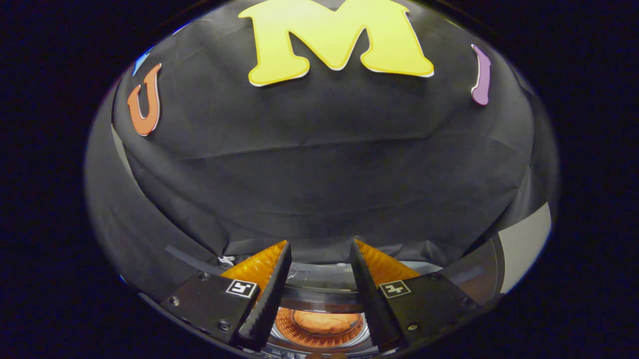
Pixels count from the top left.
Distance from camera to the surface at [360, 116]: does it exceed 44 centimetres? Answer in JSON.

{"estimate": false}

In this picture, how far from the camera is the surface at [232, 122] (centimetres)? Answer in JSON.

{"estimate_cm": 30.1}

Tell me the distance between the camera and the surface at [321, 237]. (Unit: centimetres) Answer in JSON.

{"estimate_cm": 70.5}

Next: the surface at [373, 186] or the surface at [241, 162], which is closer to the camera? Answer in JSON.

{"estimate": "surface at [241, 162]"}

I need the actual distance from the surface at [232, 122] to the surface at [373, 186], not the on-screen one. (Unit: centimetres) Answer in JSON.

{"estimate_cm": 42.0}

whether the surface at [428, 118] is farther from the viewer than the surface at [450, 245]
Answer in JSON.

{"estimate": false}

